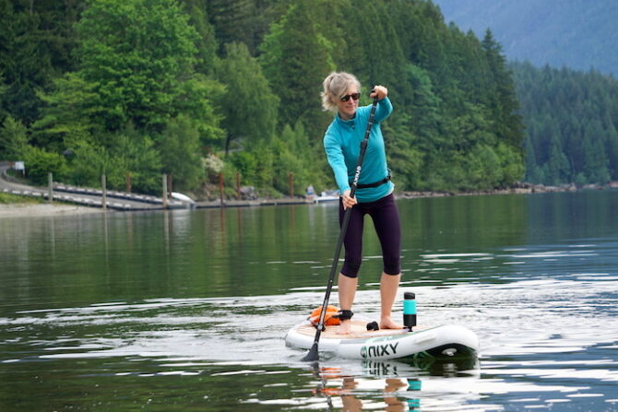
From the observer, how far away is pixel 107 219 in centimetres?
6707

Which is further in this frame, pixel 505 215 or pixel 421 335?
pixel 505 215

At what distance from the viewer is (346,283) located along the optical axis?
14.4 meters

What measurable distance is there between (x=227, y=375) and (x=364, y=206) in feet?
10.3

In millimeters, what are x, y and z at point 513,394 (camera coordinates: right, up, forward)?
(1745, -1607, 10510)

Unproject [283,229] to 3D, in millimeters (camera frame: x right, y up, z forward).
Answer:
(-1018, -925, 49339)

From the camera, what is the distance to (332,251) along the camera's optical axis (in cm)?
3247

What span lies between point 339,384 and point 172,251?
23.4m

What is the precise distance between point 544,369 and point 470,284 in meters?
9.47

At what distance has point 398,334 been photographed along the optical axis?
1287cm

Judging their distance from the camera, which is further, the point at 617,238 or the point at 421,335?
the point at 617,238

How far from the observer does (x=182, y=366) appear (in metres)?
12.7

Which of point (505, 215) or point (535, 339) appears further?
point (505, 215)

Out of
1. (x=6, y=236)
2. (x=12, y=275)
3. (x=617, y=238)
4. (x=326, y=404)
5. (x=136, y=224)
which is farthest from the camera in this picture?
(x=136, y=224)

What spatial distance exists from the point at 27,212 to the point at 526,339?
66730mm

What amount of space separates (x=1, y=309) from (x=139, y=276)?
640cm

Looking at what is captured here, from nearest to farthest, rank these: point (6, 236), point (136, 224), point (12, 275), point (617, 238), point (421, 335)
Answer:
point (421, 335) → point (12, 275) → point (617, 238) → point (6, 236) → point (136, 224)

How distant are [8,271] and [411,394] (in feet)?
60.7

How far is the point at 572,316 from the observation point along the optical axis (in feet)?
52.0

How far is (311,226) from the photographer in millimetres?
51470

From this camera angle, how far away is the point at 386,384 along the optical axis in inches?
447

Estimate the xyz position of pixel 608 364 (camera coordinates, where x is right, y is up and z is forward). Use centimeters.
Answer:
(288, -153, 1186)

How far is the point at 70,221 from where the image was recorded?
6475cm
